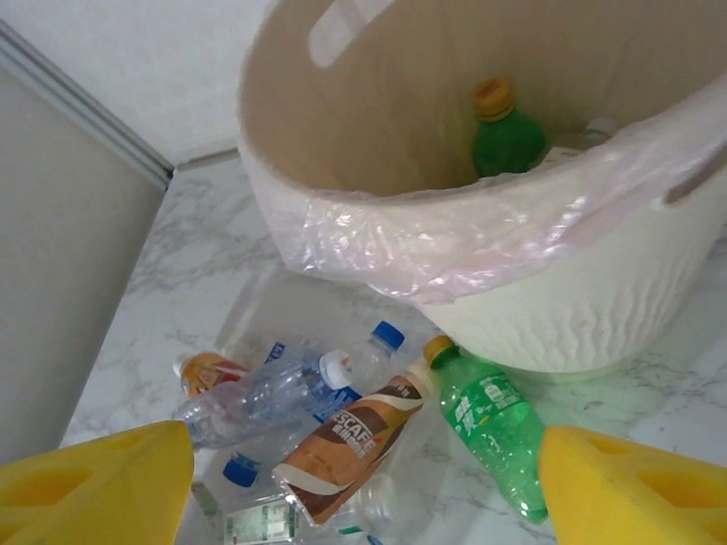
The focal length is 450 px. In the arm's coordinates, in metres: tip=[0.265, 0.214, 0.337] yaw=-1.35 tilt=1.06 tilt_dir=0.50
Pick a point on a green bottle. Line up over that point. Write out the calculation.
Green bottle: at (506, 136)
Where the gripper would land: (555, 530)
Gap right in the picture ≈ 0.035 m (measured parallel to the ground, though from here the point appears left of the landing spot)
Gap up in the picture ≈ 0.276 m
Picture right, in the arm's axes = (cos(yaw), sin(yaw)) = (cos(-1.35), sin(-1.35)) = (0.219, -0.976)
Picture up, in the arm's axes = (-sin(yaw), cos(yaw)) = (0.976, 0.219)
Move = gap right * picture right + gap up * picture up = 0.035 * (0.219, -0.976) + 0.276 * (0.976, 0.219) = (0.277, 0.026) m
Goal = tip + move = (0.265, 0.214) + (0.277, 0.026) = (0.542, 0.240) m
Length of the move = sqrt(0.277^2 + 0.026^2) = 0.278 m
Already lined up (within 0.02 m)? 0.278 >= 0.02, so no
